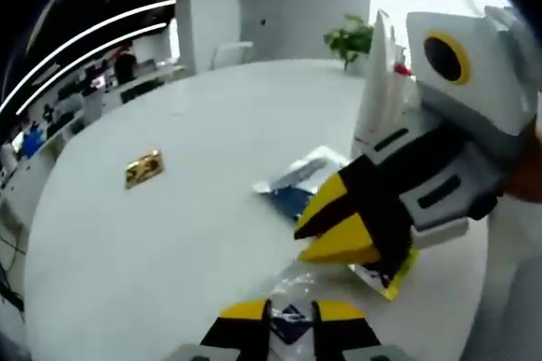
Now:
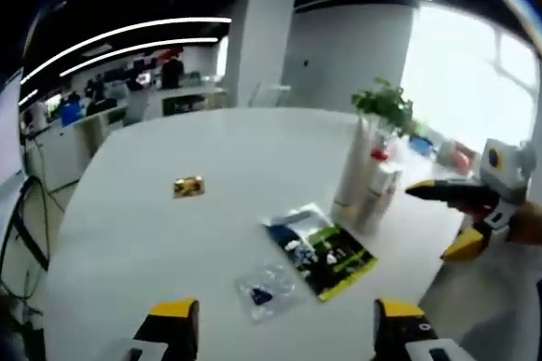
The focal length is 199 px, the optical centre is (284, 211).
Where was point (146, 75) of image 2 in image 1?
[100, 78]
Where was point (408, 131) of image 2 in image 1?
hidden
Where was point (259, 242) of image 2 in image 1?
[263, 220]
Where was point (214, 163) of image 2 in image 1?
[175, 130]
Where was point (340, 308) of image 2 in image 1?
[414, 300]
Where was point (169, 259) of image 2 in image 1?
[130, 290]
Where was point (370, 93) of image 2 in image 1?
[344, 32]
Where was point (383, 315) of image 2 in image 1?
on the gripper
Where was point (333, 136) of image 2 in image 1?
[313, 78]
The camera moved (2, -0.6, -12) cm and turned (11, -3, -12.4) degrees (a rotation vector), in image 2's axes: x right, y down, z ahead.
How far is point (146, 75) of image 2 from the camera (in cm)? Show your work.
Same point in image 1: (100, 78)
Lens distortion: too large to triangulate
Depth by eye ≈ 290.8 cm
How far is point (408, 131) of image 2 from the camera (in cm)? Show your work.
Same point in image 1: hidden, so can't triangulate
Depth by eye ≈ 88.5 cm
